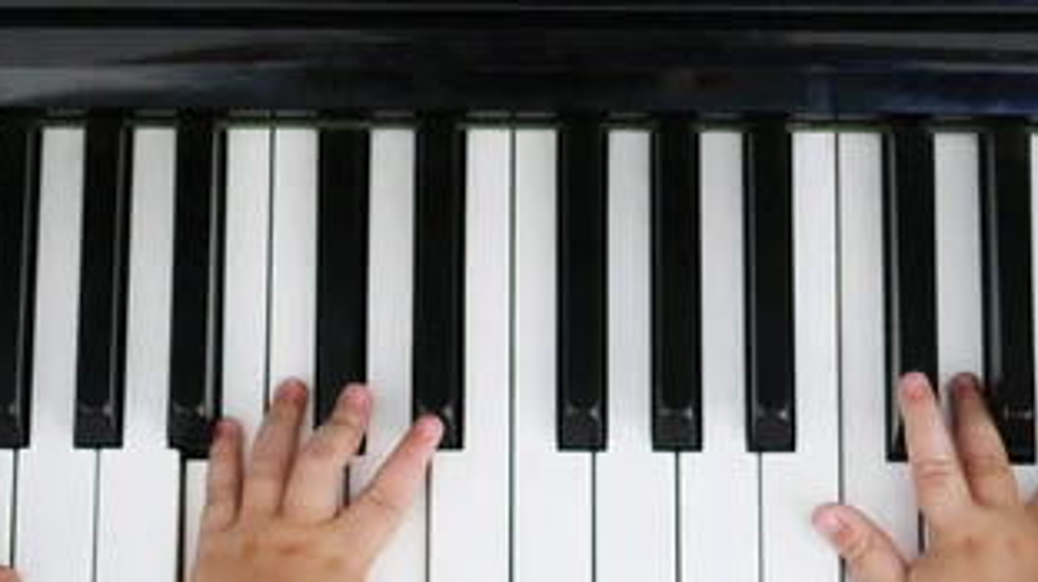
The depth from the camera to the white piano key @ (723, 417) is 730 millimetres.
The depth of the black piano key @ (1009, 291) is 728 millimetres.
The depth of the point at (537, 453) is 729 millimetres.
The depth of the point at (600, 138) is 733 millimetres.
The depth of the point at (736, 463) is 729 millimetres.
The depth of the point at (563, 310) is 728 millimetres.
